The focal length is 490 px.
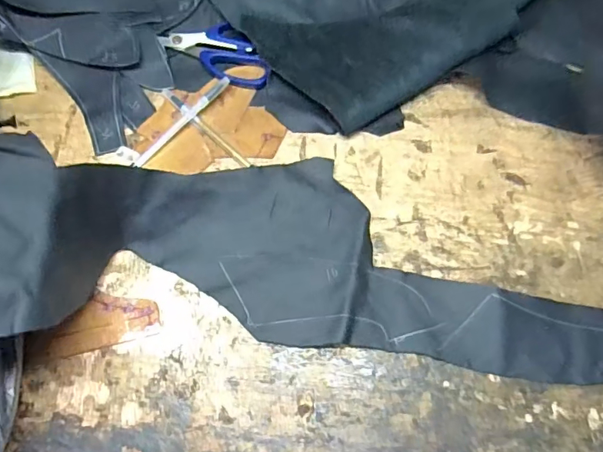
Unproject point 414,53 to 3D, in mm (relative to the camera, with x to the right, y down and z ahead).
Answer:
(111, -170, 517)

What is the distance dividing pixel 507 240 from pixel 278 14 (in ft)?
1.106

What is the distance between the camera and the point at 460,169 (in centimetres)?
51.1

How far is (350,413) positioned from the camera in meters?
0.416

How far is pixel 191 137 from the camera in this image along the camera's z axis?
0.513m

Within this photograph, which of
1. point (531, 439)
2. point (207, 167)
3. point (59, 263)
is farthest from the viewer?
point (207, 167)

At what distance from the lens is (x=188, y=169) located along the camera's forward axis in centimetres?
50.1

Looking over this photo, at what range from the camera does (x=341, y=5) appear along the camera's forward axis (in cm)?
57.0

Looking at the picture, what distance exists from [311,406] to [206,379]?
0.095 meters

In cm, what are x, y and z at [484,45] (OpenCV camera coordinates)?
(17.7, -17.4, 51.2)

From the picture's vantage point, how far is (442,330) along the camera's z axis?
44.3cm

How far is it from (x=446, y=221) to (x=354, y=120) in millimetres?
133

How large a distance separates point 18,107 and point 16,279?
0.278m

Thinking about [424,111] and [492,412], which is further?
[424,111]

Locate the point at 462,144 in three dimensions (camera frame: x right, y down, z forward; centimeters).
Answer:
(16.2, -8.0, 52.3)

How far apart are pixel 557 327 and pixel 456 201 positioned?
0.145 meters

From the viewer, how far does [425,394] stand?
42.4 centimetres

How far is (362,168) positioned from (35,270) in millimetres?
316

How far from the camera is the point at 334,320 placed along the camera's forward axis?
1.432ft

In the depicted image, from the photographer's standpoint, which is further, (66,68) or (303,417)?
(66,68)

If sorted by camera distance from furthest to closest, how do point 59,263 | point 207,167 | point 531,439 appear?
1. point 207,167
2. point 531,439
3. point 59,263

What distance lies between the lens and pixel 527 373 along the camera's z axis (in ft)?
1.417

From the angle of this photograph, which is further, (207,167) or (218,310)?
(207,167)
